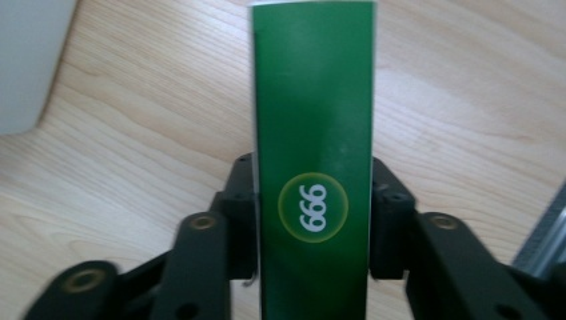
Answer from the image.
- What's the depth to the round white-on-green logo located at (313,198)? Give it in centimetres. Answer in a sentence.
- Relative to the camera, the round white-on-green logo located at (313,198) sits at a depth of 7.7 centimetres.
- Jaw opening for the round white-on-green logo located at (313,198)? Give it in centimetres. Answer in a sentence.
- The round white-on-green logo located at (313,198) is roughly 1.9 centimetres across.
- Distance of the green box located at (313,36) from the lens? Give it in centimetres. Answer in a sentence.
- The z-distance from the camera to the green box located at (313,36) is 7.1 centimetres.
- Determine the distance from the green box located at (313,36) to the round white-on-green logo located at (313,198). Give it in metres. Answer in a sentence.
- The green box located at (313,36) and the round white-on-green logo located at (313,198) sit about 0.041 metres from each other.
